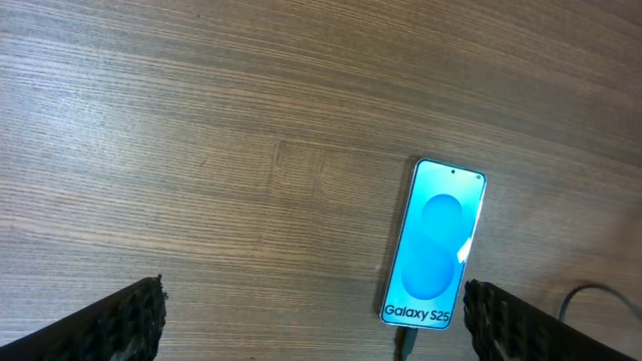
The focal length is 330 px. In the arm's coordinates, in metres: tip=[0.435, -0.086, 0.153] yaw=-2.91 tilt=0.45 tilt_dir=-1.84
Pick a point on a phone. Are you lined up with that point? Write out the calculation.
Phone: pixel (446, 186)
Going straight down, the gripper lands at: (273, 210)
Error right in the picture ~ 0.148 m
Error up in the picture ~ 0.018 m
Picture right, in the arm's axes = (cos(yaw), sin(yaw)) = (cos(-2.91), sin(-2.91)) = (-0.973, -0.230)
Picture up, in the arm's axes = (-sin(yaw), cos(yaw)) = (0.230, -0.973)
Move = error right * picture right + error up * picture up = 0.148 * (-0.973, -0.230) + 0.018 * (0.230, -0.973) = (-0.140, -0.052) m
Target = tip + move = (0.435, -0.086) + (-0.140, -0.052) = (0.295, -0.138) m
Length of the move = sqrt((-0.140)**2 + (-0.052)**2) = 0.149 m
Lined up (within 0.02 m)? 0.149 >= 0.02, so no
